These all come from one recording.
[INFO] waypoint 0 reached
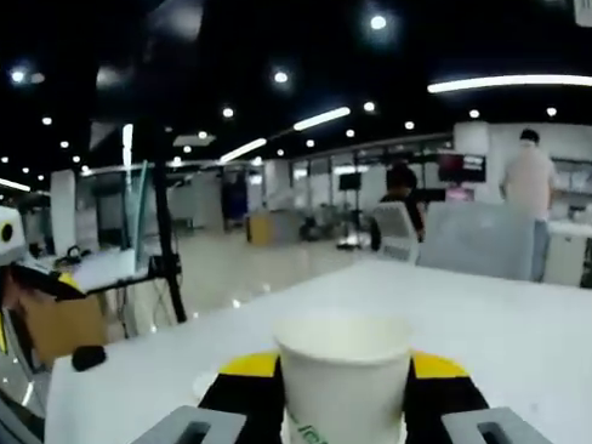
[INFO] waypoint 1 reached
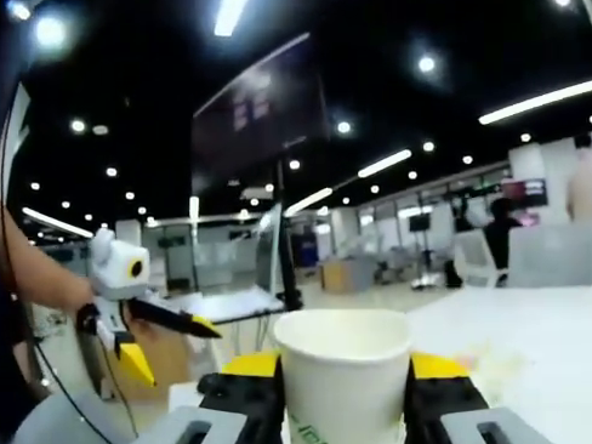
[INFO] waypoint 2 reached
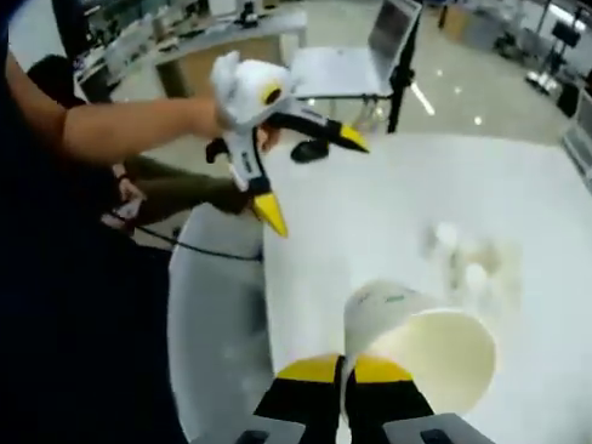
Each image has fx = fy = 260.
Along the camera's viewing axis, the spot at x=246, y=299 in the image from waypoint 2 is 1.5 ft out.
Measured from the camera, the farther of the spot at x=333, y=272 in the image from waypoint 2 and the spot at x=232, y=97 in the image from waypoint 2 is the spot at x=333, y=272 in the image from waypoint 2.
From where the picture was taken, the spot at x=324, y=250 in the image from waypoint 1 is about 19.6 ft away.
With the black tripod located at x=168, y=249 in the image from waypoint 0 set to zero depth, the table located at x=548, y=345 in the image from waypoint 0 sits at -1.3 ft.
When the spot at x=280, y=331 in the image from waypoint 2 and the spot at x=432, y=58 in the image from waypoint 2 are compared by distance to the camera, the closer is the spot at x=280, y=331 in the image from waypoint 2.
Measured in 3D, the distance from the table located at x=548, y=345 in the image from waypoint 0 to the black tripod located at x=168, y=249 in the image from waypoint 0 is 3.1 ft.
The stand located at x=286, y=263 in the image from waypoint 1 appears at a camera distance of 2.6 ft.
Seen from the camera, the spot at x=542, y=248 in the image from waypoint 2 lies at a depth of 1.4 ft.
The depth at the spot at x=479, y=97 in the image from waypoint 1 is 8.3 ft.
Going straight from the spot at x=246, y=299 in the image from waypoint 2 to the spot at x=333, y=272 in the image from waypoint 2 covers 0.6 ft.
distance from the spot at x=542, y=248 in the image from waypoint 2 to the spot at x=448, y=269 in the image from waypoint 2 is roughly 1.0 ft
